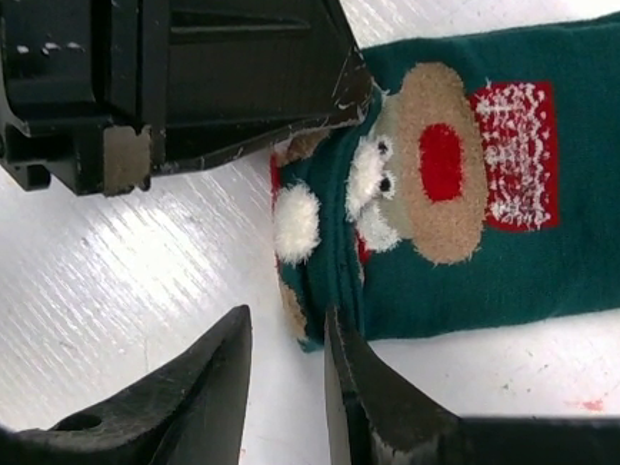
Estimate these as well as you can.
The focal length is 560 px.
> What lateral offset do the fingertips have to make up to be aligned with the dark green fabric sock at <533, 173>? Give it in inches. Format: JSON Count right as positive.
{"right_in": 2.7}
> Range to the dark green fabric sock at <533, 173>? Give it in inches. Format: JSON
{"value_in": 6.1}
